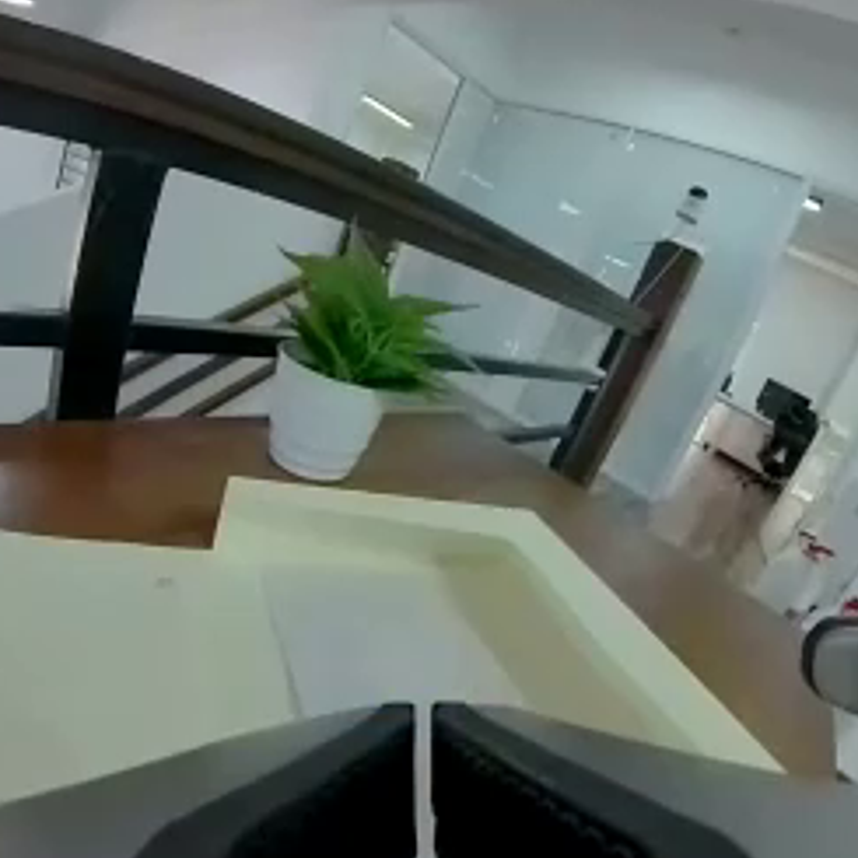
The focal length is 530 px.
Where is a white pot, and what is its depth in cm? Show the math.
Location: (320, 421)
Edge pixels: (271, 403), (367, 447)
Size in pixels = √((367 − 271)² + (447 − 403)²) = 106 px
Real size ≈ 8.7 cm
Depth = focal length × real size ÷ size in pixels = 530 × 8.7 ÷ 106 = 43.5 cm
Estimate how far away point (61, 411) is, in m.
0.441
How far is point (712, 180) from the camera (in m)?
3.104
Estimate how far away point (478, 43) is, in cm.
342.7
